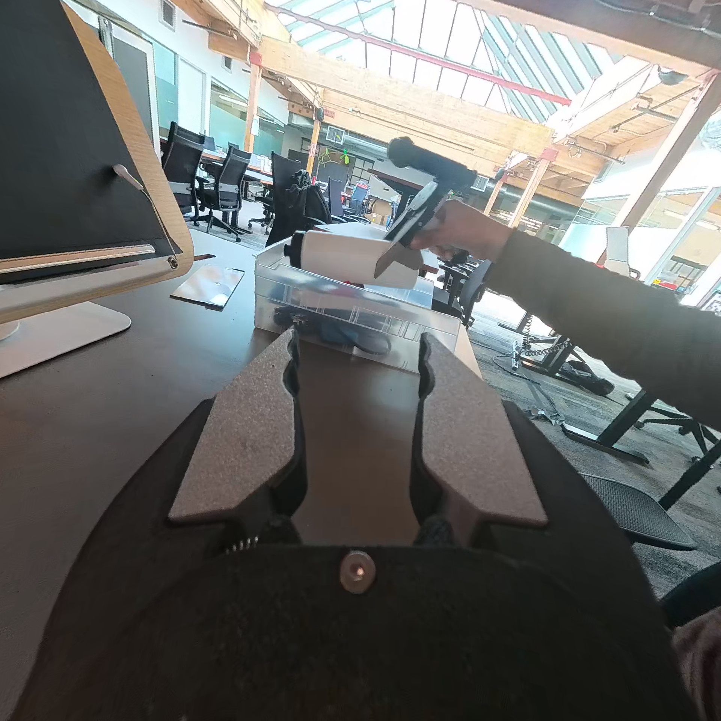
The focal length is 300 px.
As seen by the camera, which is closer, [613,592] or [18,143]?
[613,592]

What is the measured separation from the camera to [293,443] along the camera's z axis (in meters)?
0.077

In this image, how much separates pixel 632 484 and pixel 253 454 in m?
2.448

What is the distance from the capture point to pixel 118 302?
15.21 inches

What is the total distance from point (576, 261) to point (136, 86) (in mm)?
996

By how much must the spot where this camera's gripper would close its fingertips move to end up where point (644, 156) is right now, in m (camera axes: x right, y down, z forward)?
(4.569, -3.264, 4.706)

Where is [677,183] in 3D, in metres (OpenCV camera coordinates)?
(4.410, -2.460, 4.211)

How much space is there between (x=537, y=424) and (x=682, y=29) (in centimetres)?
399.5

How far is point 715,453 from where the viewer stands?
130.0 cm

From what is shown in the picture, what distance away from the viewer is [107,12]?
4.546 m

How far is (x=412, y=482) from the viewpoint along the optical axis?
78mm

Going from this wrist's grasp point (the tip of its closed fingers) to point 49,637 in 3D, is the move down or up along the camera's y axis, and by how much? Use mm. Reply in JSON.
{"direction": "down", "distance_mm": 56}

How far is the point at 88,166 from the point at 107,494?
0.877ft

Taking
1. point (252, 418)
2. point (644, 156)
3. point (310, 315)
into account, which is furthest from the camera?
point (644, 156)

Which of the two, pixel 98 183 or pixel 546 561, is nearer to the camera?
pixel 546 561

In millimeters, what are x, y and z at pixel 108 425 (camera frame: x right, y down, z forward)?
(-193, 50, 232)

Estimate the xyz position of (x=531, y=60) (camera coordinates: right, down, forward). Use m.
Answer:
(2.751, -4.818, 4.854)

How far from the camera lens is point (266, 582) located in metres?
0.049

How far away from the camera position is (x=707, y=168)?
384.8 cm

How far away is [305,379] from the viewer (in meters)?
0.361

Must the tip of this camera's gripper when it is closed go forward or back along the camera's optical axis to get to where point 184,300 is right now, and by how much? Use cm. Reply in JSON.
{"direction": "forward", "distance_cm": 28.9}

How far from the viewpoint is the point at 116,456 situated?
213mm

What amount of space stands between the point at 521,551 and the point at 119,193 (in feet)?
1.276

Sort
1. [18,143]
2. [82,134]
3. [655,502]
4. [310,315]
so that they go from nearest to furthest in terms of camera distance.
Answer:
[18,143] → [82,134] → [310,315] → [655,502]

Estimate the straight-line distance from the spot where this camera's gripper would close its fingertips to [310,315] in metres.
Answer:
0.275

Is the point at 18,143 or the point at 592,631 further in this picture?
the point at 18,143

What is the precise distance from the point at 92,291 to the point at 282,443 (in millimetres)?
253
